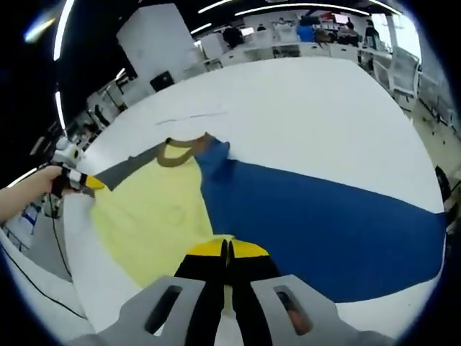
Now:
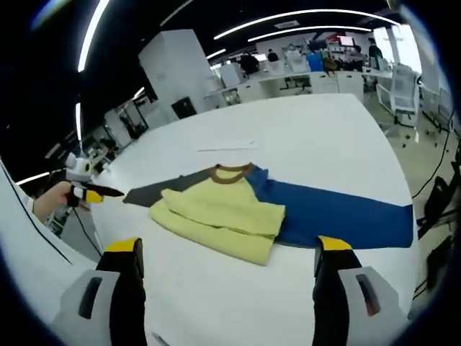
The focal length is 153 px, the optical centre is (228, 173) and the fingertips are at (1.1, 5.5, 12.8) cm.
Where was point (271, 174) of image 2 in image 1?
[234, 152]
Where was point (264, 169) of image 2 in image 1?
[224, 143]
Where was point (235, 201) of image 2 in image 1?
[173, 195]
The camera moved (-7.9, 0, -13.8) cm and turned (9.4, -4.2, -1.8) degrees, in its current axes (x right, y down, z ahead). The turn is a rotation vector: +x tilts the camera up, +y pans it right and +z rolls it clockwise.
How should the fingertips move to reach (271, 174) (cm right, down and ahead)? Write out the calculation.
Match in image 1: (234, 152)
Lens distortion: too large to triangulate
Depth: about 36.8 cm
Right of the camera: about 10.8 cm
Down from the camera: about 0.4 cm
Offset = (right, down, depth) - fingertips = (10.8, 0.4, 36.8) - (1.1, 5.5, 12.8) = (9.7, -5.1, 24.0) cm
Would closing now pinch that exact spot? no
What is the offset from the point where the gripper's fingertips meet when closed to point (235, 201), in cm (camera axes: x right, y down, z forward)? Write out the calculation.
Match in image 1: (173, 195)
Lens distortion: small
Without the rotation = (173, 195) rotated by (-9.4, 4.2, 1.8) degrees = (183, 219)
Disparity in x = 183 - 235 = -52 px
Pixels from centre = 183 - 228 = -45 px
Depth = (focal length * move right - pixels from centre * move ahead) / disparity = (153 * (-7.9) - (-45) * (-13.8)) / (-52) = (-1208.7 - 621) / (-52) = -1829.7 / (-52) = 35.2 cm
Right of the camera: about 1.6 cm
Down from the camera: about 6.6 cm
Offset = (right, down, depth) - fingertips = (1.6, 6.6, 35.2) - (1.1, 5.5, 12.8) = (0.5, 1.1, 22.4) cm
Would closing now pinch that exact spot? no
